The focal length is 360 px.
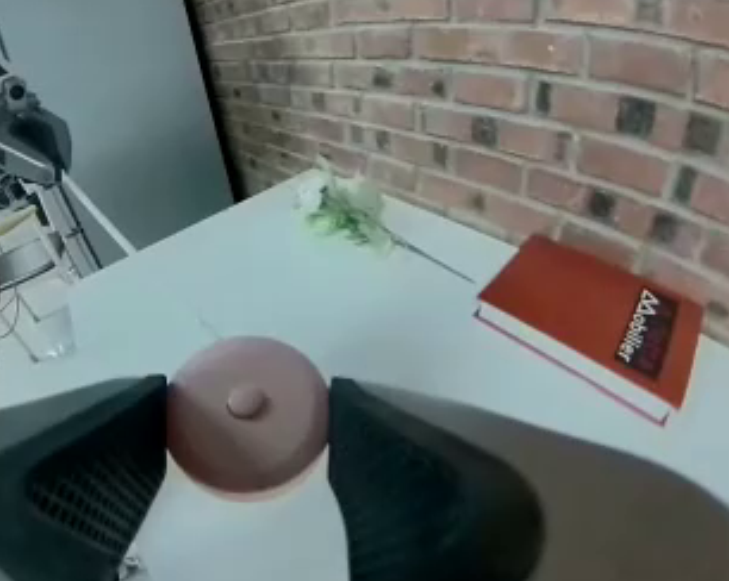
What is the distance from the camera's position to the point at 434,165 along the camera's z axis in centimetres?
59.6

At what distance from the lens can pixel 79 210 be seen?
2.471ft

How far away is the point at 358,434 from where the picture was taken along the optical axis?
0.304 feet

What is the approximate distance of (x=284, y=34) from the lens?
62.9 cm

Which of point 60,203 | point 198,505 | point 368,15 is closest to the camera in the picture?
point 198,505

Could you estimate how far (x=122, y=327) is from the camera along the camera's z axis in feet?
1.517

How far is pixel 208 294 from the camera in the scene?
1.698 feet

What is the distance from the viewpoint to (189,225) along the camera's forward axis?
1050mm

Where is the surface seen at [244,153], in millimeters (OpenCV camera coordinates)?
(-375, -437, 1050)

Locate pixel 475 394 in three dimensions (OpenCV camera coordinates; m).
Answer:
(0.120, 0.112, 0.404)

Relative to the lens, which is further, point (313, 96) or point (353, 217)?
point (313, 96)

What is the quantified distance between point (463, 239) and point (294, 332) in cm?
31.1

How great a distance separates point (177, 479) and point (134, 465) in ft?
1.038

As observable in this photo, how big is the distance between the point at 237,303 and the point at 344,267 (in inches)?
6.73

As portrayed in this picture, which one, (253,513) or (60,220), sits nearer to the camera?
(253,513)

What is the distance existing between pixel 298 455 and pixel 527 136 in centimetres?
50.1

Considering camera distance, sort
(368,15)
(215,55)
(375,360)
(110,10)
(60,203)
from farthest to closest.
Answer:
(215,55) > (60,203) > (110,10) > (368,15) > (375,360)

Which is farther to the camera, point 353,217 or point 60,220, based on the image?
point 60,220

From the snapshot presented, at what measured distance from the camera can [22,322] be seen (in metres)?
1.373

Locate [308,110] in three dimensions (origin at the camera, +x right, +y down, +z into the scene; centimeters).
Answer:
(-11.0, -39.7, 72.9)

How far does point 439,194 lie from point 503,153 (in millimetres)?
145

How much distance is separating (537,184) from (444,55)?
224 mm

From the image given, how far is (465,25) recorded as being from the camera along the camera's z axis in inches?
16.28
